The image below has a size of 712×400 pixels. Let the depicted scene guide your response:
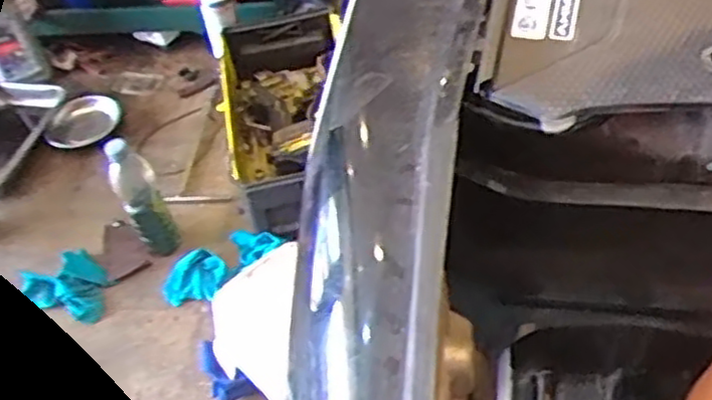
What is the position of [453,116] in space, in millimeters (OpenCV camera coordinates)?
(44, -38, 334)

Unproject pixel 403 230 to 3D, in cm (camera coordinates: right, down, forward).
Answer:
(2.1, 1.3, 32.3)

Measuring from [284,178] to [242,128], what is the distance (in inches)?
13.98

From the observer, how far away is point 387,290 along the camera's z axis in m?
0.316

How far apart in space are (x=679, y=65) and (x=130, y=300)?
1134 millimetres

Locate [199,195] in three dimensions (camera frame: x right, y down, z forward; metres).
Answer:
(-0.309, -0.009, 1.455)

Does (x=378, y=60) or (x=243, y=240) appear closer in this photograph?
(x=378, y=60)

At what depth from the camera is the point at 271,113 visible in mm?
1535

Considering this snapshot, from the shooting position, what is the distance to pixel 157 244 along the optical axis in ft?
4.479

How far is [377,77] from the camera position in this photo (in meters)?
0.364

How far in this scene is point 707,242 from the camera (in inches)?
17.76

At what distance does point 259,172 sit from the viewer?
4.751 ft

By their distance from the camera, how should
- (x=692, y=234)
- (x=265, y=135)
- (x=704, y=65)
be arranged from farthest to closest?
1. (x=265, y=135)
2. (x=692, y=234)
3. (x=704, y=65)

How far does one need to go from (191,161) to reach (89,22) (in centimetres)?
74.1

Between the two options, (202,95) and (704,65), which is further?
(202,95)

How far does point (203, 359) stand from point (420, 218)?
2.948 ft

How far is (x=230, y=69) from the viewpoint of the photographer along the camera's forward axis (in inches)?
62.92

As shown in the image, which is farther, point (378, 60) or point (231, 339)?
point (231, 339)

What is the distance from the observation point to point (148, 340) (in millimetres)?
1217

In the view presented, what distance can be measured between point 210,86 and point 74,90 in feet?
1.111

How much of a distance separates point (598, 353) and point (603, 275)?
0.213 feet

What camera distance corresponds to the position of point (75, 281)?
4.301ft

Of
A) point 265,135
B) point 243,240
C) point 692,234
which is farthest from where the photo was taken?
point 265,135
